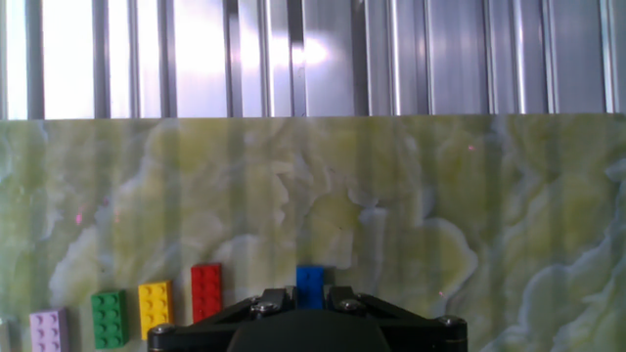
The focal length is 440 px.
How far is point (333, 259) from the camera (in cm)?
27.3
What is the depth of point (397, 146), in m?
0.277
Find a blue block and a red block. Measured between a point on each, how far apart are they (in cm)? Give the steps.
Blue block: at (312, 280), depth ≈ 26.1 cm
Red block: at (206, 291), depth ≈ 26.0 cm
Offset across the image ≈ 6.2 cm
Depth offset = 26.1 - 26.0 = 0.1 cm
Straight-line distance = √(offset across the image² + depth offset²) = √(6.2² + 0.1²) = 6.2 cm
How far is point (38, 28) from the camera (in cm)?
27.2
